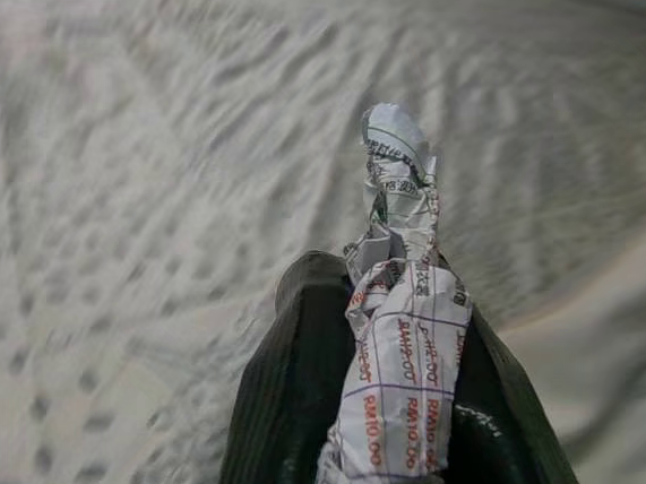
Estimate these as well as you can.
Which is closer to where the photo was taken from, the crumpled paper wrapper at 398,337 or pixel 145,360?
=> the crumpled paper wrapper at 398,337
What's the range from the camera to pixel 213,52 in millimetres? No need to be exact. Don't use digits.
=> three hundred seventy millimetres
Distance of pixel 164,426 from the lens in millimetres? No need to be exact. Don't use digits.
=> one hundred fifty-four millimetres
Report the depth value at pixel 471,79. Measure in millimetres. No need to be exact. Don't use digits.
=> four hundred thirty-three millimetres
